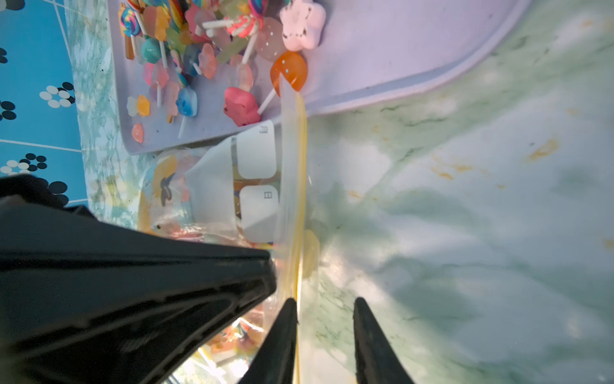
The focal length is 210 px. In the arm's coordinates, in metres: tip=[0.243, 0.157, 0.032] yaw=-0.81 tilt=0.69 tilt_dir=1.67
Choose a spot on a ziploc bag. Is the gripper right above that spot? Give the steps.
Ziploc bag: pixel (224, 194)
Spot straight below the gripper: (346, 284)
Error right in the picture ≈ -0.051 m
Error up in the picture ≈ 0.046 m
Picture right, in the arm's axes = (cos(yaw), sin(yaw)) = (cos(-0.81), sin(-0.81)) = (0.689, -0.724)
Picture up, in the arm's axes = (-sin(yaw), cos(yaw)) = (0.724, 0.689)
Move = error right * picture right + error up * picture up = -0.051 * (0.689, -0.724) + 0.046 * (0.724, 0.689) = (-0.002, 0.069) m
Goal = tip + move = (0.243, 0.157) + (-0.002, 0.069) = (0.241, 0.226) m
Distance to move = sqrt((-0.002)^2 + 0.069^2) = 0.069 m
Lined up (within 0.02 m)? 0.069 >= 0.02, so no
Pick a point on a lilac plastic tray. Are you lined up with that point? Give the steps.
Lilac plastic tray: pixel (395, 47)
Spot straight below the gripper: (346, 284)
Error right in the picture ≈ 0.024 m
Error up in the picture ≈ 0.107 m
Picture right, in the arm's axes = (cos(yaw), sin(yaw)) = (cos(-0.81), sin(-0.81)) = (0.689, -0.724)
Picture up, in the arm's axes = (-sin(yaw), cos(yaw)) = (0.724, 0.689)
Move = error right * picture right + error up * picture up = 0.024 * (0.689, -0.724) + 0.107 * (0.724, 0.689) = (0.094, 0.056) m
Goal = tip + move = (0.243, 0.157) + (0.094, 0.056) = (0.337, 0.213) m
Distance to move = sqrt(0.094^2 + 0.056^2) = 0.109 m
Lined up (within 0.02 m)? 0.109 >= 0.02, so no
